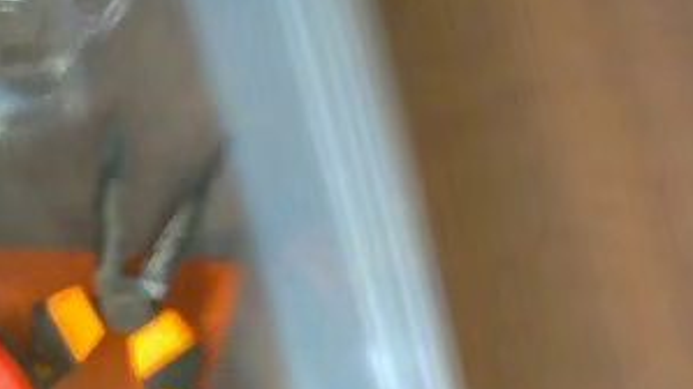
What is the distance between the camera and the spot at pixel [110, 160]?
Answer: 9.3 inches
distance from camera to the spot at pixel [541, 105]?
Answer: 11.6 inches
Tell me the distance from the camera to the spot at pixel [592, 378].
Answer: 12.1 inches
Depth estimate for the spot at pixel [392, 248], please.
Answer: 10.8 inches
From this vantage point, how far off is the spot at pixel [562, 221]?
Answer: 11.8 inches
